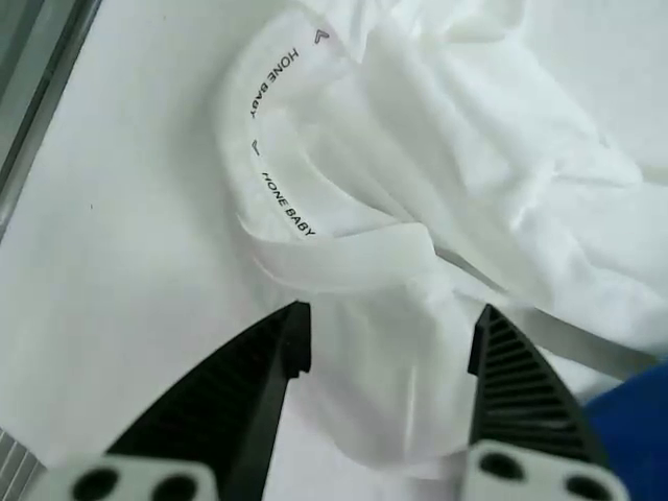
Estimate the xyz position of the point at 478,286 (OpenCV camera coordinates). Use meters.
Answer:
(0.051, 0.013, 0.168)

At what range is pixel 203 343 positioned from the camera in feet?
0.74

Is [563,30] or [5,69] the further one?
[5,69]

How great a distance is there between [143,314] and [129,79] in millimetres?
117

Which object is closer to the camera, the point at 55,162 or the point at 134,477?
the point at 134,477

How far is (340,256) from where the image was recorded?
0.16 metres

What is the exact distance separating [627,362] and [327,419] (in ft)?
0.39

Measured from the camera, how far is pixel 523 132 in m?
0.16

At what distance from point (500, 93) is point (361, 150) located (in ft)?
0.18

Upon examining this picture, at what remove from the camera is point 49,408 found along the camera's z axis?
257 millimetres

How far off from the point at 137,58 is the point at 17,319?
0.523 ft

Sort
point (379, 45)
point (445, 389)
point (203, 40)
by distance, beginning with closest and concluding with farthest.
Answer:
point (445, 389)
point (379, 45)
point (203, 40)

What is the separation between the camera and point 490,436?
0.08m

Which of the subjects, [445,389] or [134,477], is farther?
[445,389]

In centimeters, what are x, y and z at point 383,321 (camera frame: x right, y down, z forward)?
(1.6, 2.3, 15.4)

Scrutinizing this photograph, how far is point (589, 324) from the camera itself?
14.5 centimetres

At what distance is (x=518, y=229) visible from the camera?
0.15m

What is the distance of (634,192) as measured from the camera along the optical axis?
17.3cm

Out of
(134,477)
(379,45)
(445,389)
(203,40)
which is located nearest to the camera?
(134,477)

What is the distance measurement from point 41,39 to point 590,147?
271 mm

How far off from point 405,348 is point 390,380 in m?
0.01

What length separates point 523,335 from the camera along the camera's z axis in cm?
11.2

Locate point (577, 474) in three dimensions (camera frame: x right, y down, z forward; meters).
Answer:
(0.038, 0.035, 0.074)
